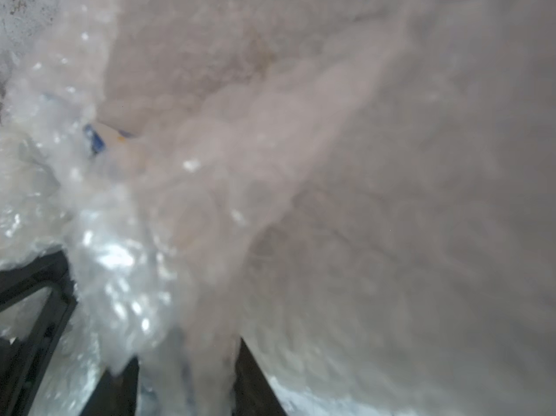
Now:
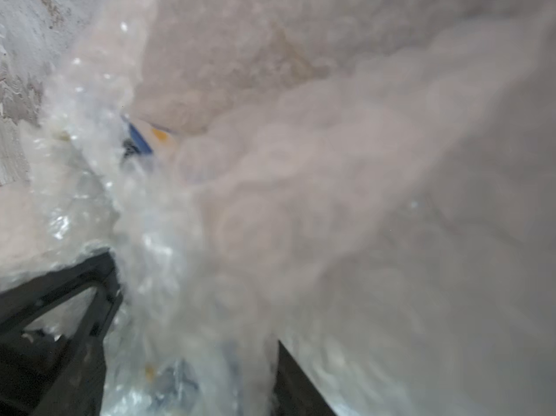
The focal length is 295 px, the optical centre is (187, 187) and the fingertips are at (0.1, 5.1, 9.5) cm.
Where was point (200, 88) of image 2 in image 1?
[171, 88]
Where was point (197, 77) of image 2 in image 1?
[168, 77]
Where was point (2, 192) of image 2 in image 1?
out of view
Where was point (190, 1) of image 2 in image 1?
[160, 5]
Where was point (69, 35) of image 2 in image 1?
[33, 22]
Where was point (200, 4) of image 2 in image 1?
[171, 8]
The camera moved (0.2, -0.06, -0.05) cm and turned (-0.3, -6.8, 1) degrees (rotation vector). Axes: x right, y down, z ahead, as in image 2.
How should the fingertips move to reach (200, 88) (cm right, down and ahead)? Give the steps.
Match in image 1: (171, 88)
Lens distortion: small
Without the rotation = (171, 88) rotated by (0.3, 6.8, -1) degrees = (204, 86)
Disparity in x = 204 − 200 = 4 px, too small to triangulate
Depth by eye ≈ 13.1 cm
Right of the camera ≈ 0.6 cm
Down from the camera ≈ -4.1 cm
Offset = (right, down, depth) − fingertips = (0.6, -4.1, 13.1) − (0.1, 5.1, 9.5) = (0.5, -9.2, 3.6) cm
Would closing now pinch that exact spot? no
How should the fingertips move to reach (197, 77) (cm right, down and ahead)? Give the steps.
Match in image 1: (168, 77)
Lens distortion: small
Without the rotation = (168, 77) rotated by (0.3, 6.8, -1) degrees = (201, 75)
Disparity in x = 201 − 197 = 4 px, too small to triangulate
Depth by eye ≈ 13.1 cm
Right of the camera ≈ 0.5 cm
Down from the camera ≈ -4.5 cm
Offset = (right, down, depth) − fingertips = (0.5, -4.5, 13.1) − (0.1, 5.1, 9.5) = (0.4, -9.6, 3.6) cm
Would closing now pinch that exact spot? no
